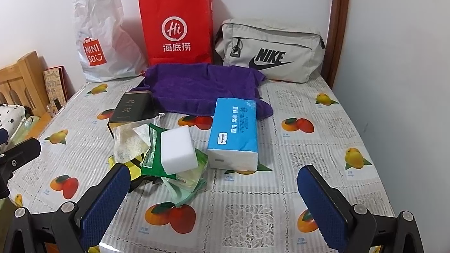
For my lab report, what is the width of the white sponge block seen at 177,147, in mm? 51 millimeters.
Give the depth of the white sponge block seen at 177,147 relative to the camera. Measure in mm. 289 millimeters.
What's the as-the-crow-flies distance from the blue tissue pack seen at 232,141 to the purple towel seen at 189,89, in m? 0.290 meters.
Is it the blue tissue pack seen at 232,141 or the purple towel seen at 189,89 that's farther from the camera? The purple towel.
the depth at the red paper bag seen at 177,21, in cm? 58.8 centimeters.
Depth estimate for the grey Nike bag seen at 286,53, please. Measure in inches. 23.0 inches.
